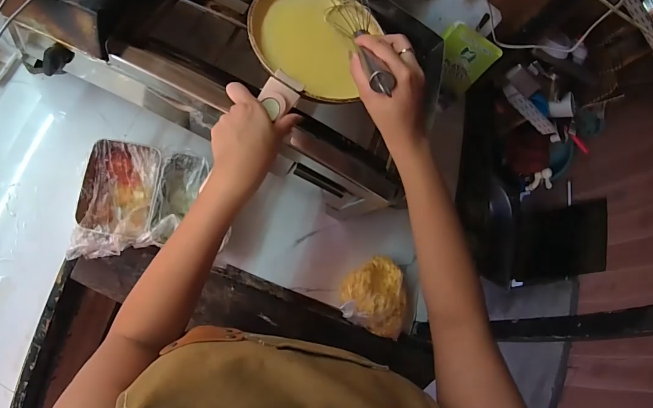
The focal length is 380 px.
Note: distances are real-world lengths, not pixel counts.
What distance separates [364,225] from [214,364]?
1.411 ft

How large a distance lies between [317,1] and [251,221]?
353mm

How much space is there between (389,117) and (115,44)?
33.2 cm

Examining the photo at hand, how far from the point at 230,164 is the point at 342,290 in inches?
12.18

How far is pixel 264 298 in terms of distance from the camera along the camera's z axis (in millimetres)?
552

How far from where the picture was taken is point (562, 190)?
1.251 metres

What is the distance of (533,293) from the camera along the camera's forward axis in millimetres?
1209

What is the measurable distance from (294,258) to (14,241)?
437mm

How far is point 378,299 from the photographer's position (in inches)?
22.48

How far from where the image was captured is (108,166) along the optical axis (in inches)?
18.35

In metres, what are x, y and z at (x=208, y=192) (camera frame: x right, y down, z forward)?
(-0.111, -0.011, 0.348)

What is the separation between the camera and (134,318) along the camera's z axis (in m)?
0.313

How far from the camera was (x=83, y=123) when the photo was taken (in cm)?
49.7

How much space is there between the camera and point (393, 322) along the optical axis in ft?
1.926

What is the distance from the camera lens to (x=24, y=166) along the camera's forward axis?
452 millimetres

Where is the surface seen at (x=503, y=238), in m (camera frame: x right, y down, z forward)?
(0.724, 0.136, 1.413)

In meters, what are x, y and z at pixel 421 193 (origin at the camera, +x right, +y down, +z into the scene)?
(0.101, -0.011, 0.391)

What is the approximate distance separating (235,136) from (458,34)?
1.601ft
